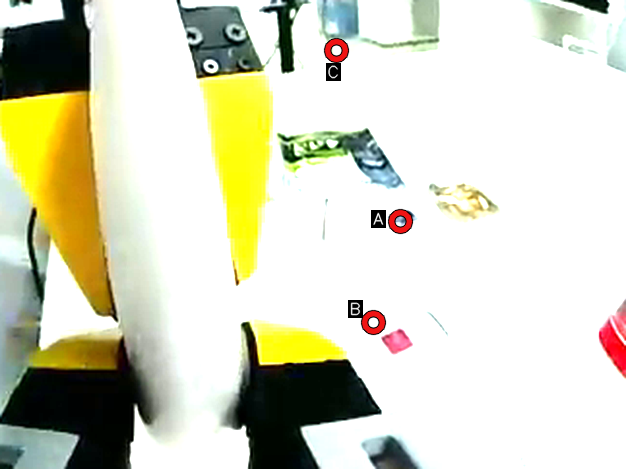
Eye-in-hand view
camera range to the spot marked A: 35 cm
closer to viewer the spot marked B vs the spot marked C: the spot marked B
